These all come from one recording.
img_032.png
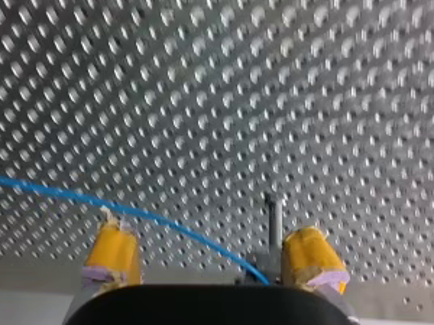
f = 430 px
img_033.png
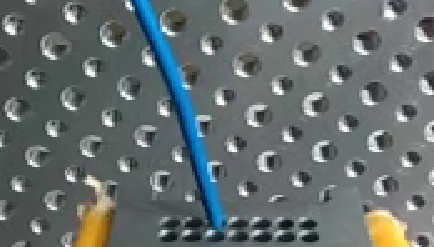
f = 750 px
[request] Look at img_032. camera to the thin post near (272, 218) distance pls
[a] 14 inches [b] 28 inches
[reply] [a] 14 inches
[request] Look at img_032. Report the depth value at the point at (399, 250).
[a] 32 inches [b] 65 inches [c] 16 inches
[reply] [c] 16 inches
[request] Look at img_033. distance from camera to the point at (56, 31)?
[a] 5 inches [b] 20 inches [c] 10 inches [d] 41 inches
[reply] [c] 10 inches
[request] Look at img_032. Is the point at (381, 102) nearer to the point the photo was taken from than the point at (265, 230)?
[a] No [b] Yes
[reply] [b] Yes
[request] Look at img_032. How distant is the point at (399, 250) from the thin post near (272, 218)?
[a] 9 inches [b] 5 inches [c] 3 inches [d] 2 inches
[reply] [b] 5 inches
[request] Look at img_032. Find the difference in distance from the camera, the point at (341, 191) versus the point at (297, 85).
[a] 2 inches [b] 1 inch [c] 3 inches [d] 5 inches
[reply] [a] 2 inches
